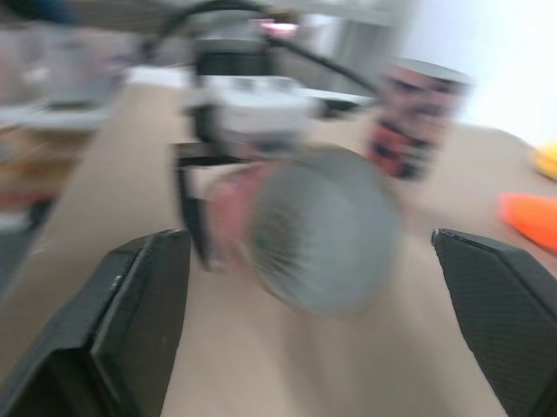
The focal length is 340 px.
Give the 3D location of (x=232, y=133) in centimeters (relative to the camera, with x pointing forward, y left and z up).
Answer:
(17.0, 2.3, 3.8)

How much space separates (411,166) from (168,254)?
0.287m

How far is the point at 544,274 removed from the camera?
0.068 metres

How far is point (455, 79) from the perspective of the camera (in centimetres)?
28.5

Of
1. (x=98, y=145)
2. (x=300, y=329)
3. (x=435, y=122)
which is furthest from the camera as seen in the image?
(x=98, y=145)

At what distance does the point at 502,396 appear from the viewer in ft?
0.233

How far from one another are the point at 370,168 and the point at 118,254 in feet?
0.352

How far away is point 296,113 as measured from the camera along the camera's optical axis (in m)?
0.168

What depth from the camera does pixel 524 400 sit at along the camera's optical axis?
0.065 metres

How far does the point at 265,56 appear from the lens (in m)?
0.227

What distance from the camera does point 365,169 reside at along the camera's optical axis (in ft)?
0.480

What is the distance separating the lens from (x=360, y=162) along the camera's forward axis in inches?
5.76

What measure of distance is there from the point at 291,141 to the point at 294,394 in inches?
5.62

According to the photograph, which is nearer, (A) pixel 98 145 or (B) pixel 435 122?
(B) pixel 435 122

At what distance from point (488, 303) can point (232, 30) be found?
0.215 metres

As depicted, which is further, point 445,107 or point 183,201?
point 445,107

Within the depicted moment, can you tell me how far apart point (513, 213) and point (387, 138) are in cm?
20.1

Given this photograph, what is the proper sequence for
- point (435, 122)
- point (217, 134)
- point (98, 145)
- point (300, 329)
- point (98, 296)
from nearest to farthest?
point (98, 296) → point (217, 134) → point (300, 329) → point (435, 122) → point (98, 145)

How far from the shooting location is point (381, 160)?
33.2 cm

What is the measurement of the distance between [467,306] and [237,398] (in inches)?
5.85

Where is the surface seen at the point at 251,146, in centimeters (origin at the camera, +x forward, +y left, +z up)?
(17.4, 1.4, 3.2)

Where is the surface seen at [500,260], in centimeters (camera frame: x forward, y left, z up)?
(7.3, -4.7, -1.1)
